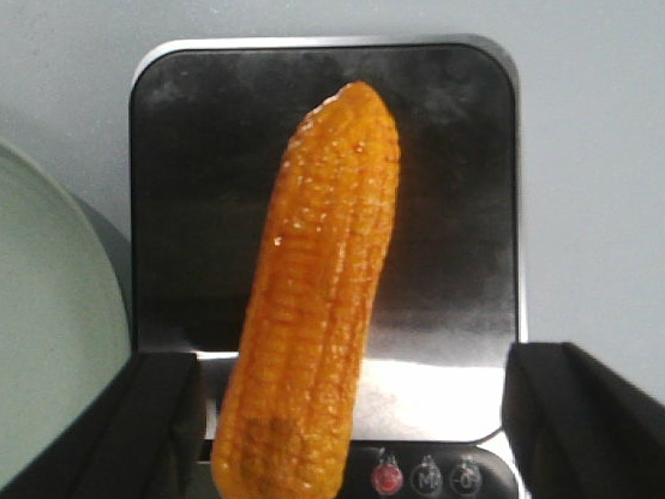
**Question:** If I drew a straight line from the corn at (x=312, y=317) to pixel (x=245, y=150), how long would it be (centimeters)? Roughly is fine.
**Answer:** 7

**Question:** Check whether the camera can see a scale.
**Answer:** yes

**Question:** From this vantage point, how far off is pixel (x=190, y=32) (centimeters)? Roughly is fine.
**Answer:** 25

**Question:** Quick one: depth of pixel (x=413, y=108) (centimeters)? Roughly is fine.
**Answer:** 20

